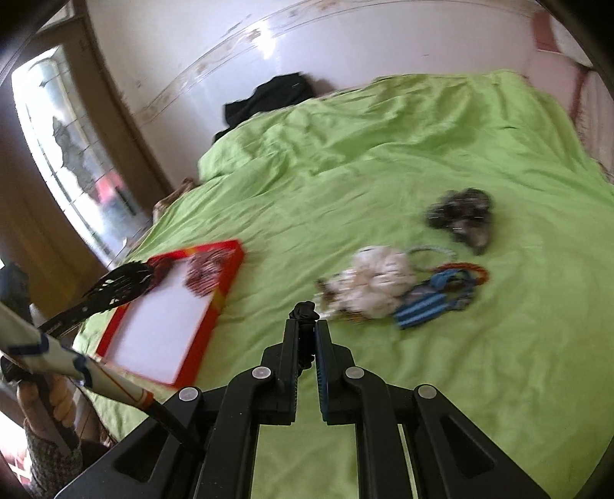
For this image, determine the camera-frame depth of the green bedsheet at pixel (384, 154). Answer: ~0.445 m
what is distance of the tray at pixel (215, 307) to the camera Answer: ~0.310 m
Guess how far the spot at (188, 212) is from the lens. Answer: ~0.628 m
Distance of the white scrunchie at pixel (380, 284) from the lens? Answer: ~0.227 m
